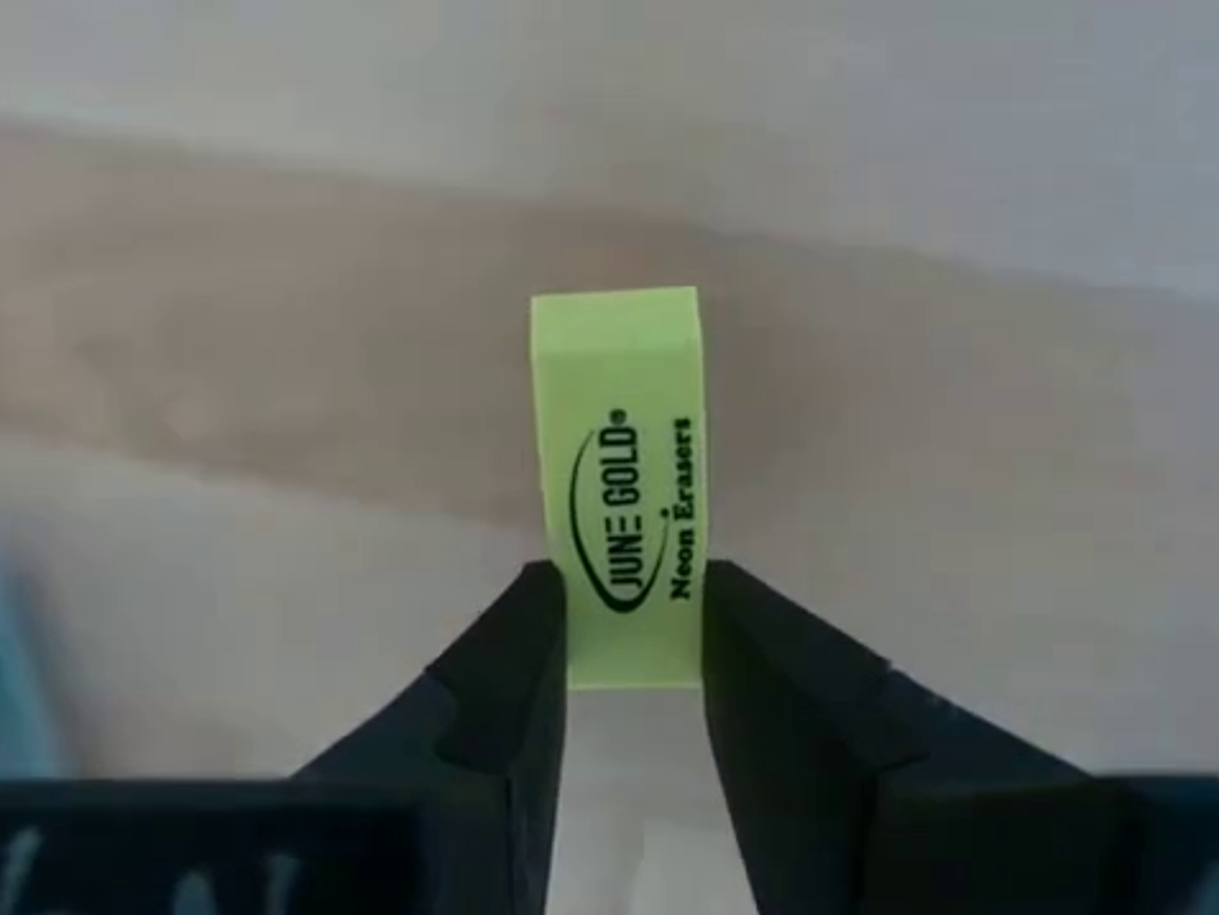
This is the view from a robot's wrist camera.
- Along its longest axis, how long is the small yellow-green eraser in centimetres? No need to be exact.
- About 5 centimeters.
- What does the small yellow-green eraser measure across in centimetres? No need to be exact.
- The small yellow-green eraser: about 2 centimeters.
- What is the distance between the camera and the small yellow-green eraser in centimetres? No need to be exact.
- Estimated at 10 centimeters.
